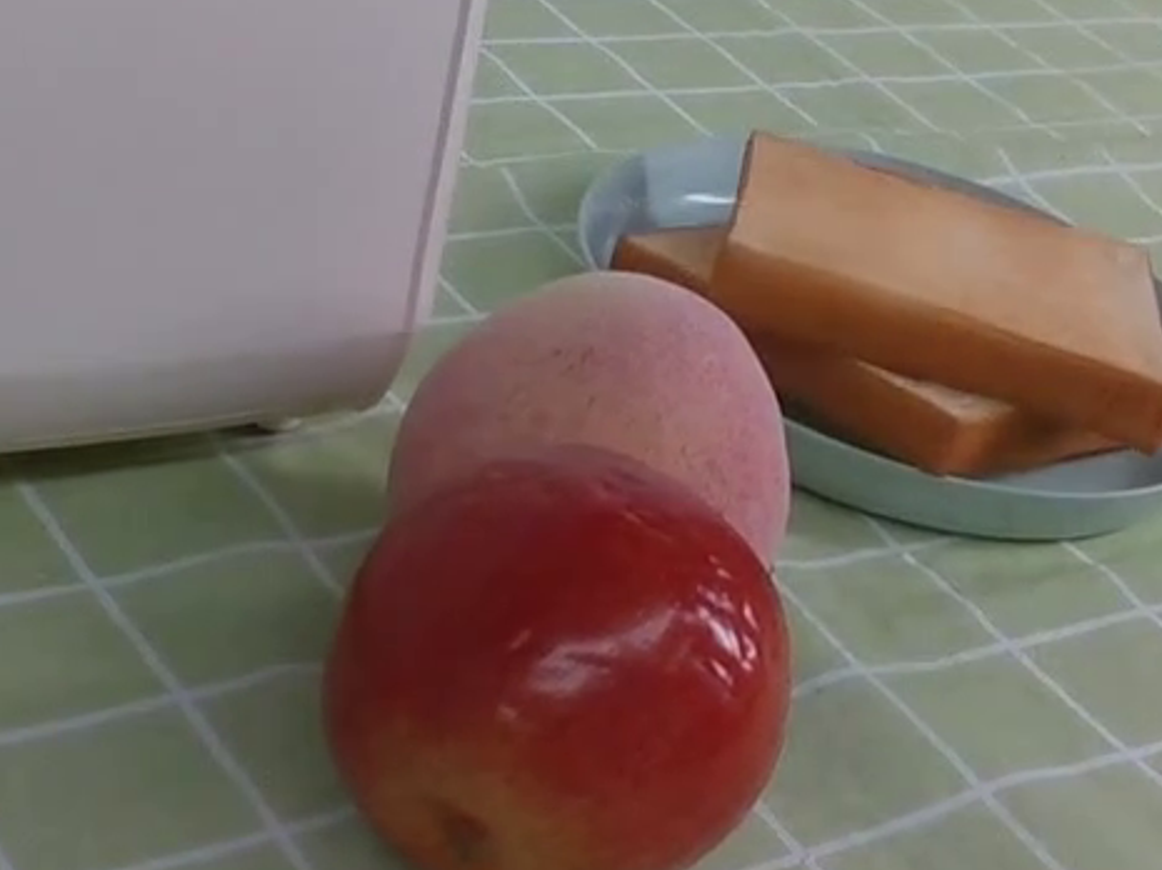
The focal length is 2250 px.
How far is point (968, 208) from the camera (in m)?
0.563
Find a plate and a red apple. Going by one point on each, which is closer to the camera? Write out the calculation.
Plate: pixel (1075, 498), depth ~ 52.1 cm
Red apple: pixel (566, 643), depth ~ 34.6 cm
Depths: 34.6 < 52.1
Closer: red apple
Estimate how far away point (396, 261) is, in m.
0.459
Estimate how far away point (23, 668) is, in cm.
39.9
